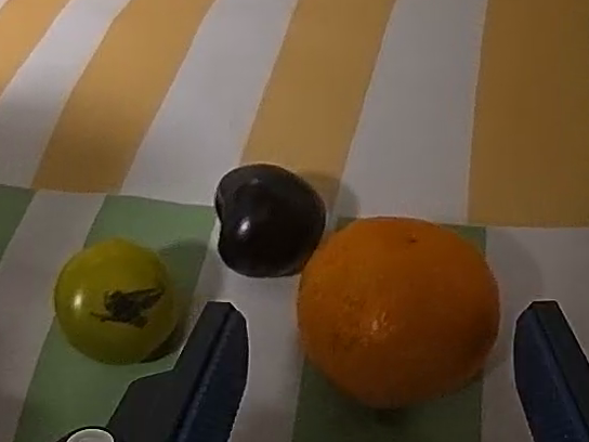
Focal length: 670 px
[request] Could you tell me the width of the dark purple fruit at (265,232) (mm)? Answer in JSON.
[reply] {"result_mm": 25}
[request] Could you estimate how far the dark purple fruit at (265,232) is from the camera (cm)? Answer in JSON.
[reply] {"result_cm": 15}
